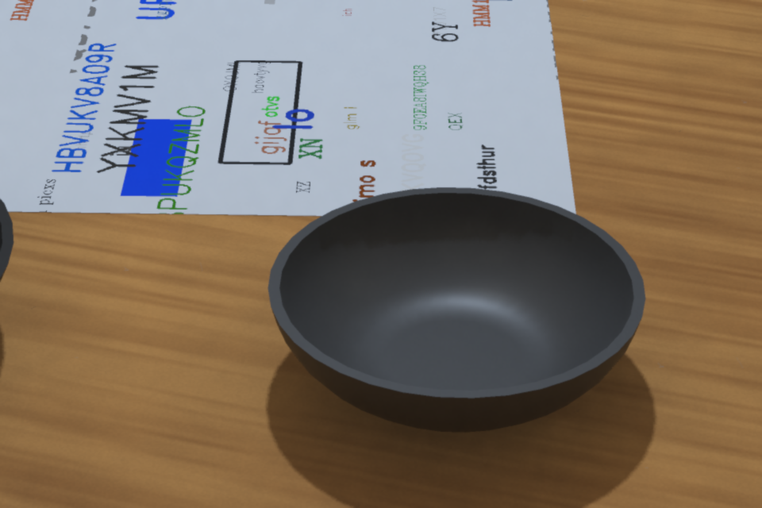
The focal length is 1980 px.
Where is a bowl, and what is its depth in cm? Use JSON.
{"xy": [456, 305], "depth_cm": 54.7}
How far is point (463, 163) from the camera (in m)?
0.620
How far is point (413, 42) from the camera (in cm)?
69.0
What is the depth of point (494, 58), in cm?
68.0
